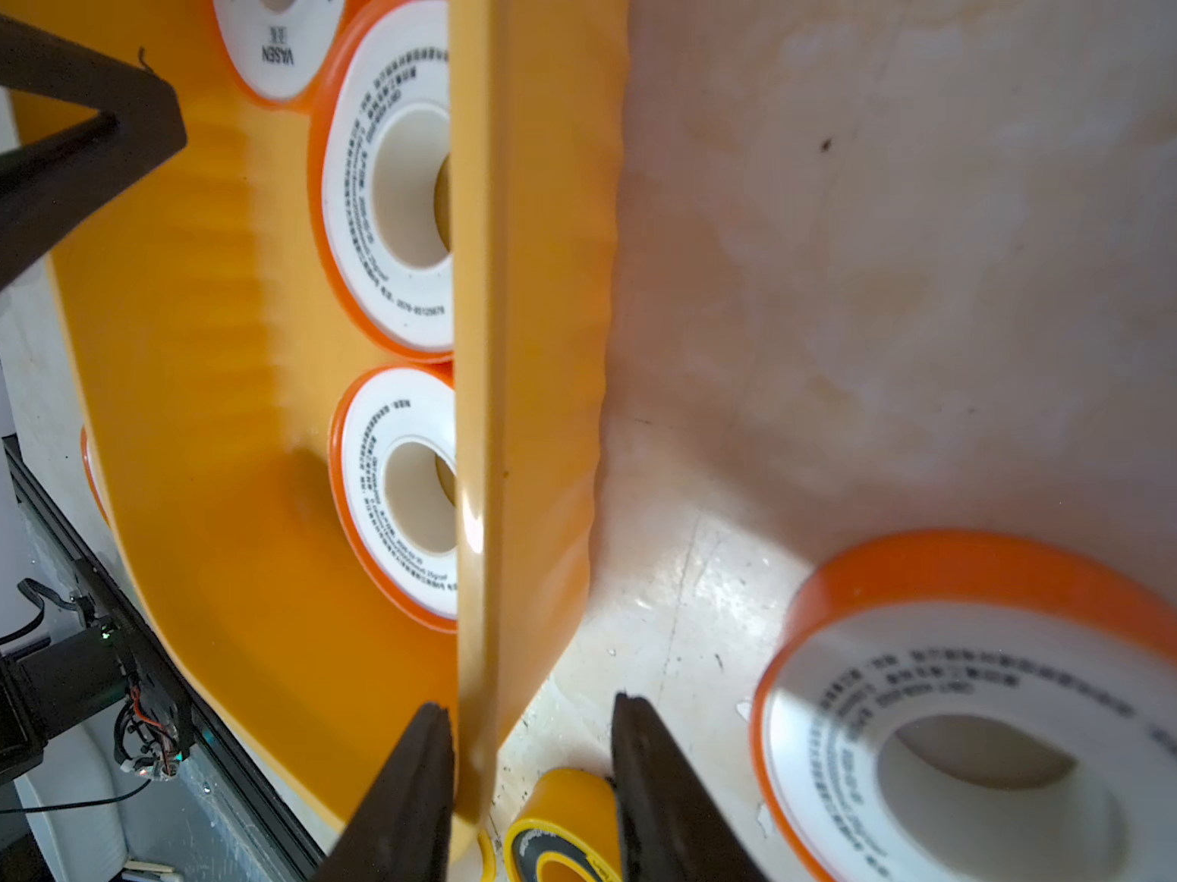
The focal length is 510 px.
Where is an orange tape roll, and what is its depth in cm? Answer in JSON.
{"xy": [390, 462], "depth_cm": 15.2}
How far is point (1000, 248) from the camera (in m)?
0.083
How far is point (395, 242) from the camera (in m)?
0.132
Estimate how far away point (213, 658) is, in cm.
16.6
